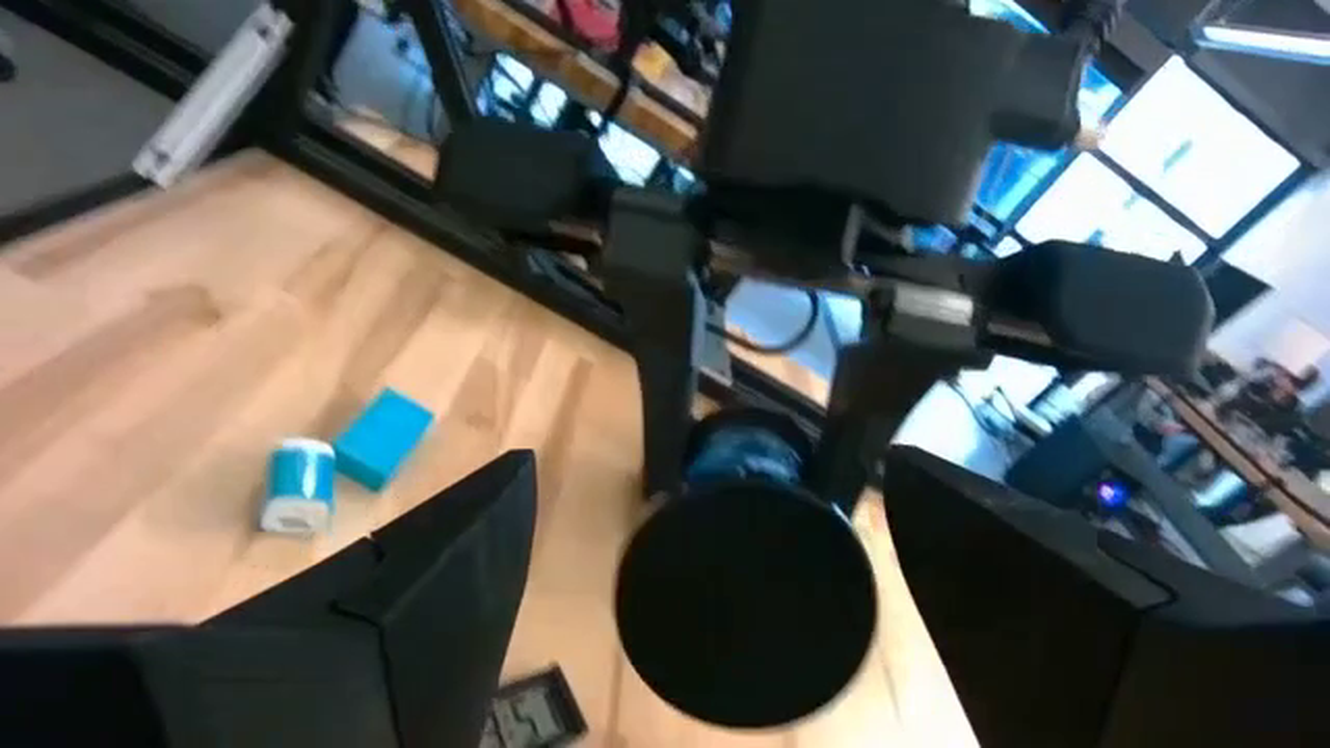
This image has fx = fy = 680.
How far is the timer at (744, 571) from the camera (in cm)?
12.0
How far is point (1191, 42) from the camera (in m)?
3.74
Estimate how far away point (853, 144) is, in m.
0.12
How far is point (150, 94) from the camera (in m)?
0.52
